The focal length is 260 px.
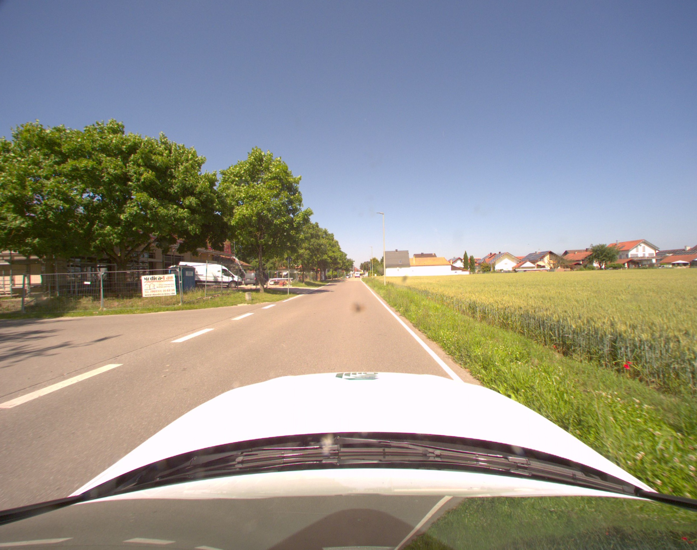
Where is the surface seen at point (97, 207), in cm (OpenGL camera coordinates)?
(-1378, 351, -1403)

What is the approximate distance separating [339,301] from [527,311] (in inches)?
396

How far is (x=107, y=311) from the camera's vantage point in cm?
1190

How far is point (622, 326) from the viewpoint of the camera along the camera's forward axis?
3900mm

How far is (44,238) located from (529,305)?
21111 mm

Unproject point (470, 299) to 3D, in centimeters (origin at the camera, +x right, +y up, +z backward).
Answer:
(405, -89, -905)

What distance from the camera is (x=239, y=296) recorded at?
16.0 meters

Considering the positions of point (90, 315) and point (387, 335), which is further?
point (90, 315)

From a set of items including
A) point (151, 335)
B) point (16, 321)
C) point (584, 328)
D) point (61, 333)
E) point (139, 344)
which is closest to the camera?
point (584, 328)

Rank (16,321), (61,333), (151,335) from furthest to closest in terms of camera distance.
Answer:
(16,321) > (61,333) > (151,335)

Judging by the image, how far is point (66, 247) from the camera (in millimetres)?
13520

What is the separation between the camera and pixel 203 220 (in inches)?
615

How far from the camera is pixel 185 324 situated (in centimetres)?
858

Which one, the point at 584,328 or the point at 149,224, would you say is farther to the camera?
the point at 149,224

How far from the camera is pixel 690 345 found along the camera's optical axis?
128 inches

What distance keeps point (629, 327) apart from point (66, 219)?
779 inches

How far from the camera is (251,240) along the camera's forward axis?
58.3ft

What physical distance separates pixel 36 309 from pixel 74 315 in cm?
421

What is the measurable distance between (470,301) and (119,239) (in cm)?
1704

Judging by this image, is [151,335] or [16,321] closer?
[151,335]

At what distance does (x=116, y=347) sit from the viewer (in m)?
5.80

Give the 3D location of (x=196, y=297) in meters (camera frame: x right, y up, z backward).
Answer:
(-8.39, -1.27, -13.95)

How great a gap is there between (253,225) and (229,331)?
13807mm
